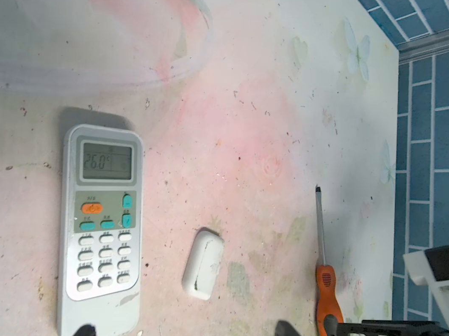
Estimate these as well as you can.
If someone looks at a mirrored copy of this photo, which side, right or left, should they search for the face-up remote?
right

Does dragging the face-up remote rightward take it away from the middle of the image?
no

